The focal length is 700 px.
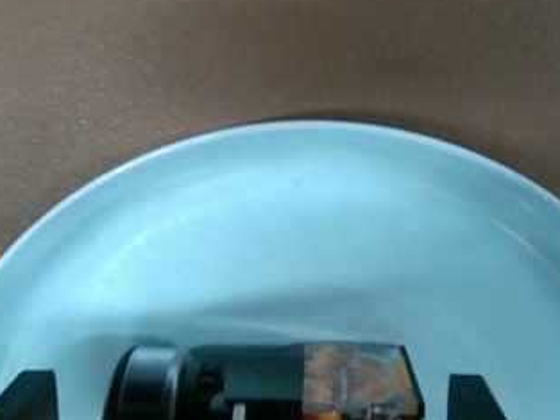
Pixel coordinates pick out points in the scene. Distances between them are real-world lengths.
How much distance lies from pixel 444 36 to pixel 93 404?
0.124 meters

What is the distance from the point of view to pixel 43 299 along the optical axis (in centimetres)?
16.8

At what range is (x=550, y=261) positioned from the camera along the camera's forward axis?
16.0cm

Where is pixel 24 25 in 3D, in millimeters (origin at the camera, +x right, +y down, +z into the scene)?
(-62, -45, 166)

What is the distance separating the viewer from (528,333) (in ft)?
0.546

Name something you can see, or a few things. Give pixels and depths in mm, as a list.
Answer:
- blue dish [559, 252]: 158 mm

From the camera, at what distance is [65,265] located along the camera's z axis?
6.54 inches

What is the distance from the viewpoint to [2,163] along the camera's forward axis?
172mm

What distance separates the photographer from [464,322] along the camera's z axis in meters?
0.167

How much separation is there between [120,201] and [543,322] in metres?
0.103

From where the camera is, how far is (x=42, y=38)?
0.545ft

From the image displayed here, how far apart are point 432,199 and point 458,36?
40mm

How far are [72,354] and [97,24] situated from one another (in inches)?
3.18

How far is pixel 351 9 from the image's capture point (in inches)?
6.38

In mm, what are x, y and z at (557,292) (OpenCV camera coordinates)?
(65, 19, 163)
